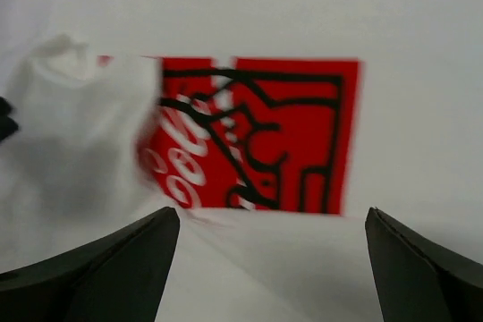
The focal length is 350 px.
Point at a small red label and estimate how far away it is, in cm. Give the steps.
Location: (251, 135)
Endpoints: (245, 207), (251, 59)
Apparent size = sqrt((251 - 245)^2 + (207 - 59)^2) = 148 px
True size ≈ 11.4 cm
Depth = focal length * true size / apparent size = 350 * 11.4 / 148 = 27.0 cm
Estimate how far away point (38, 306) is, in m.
0.066
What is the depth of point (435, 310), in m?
0.083
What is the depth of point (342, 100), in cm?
24.2
